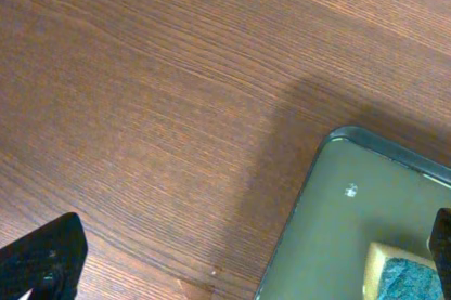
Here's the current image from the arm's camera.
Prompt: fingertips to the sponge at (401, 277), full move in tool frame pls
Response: Right 10.5 centimeters, down 15.6 centimeters, forward 10.6 centimeters

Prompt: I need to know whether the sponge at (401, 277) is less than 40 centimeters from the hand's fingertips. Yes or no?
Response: Yes

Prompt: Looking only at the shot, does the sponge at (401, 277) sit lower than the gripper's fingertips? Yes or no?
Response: Yes

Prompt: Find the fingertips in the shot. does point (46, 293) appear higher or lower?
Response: Lower

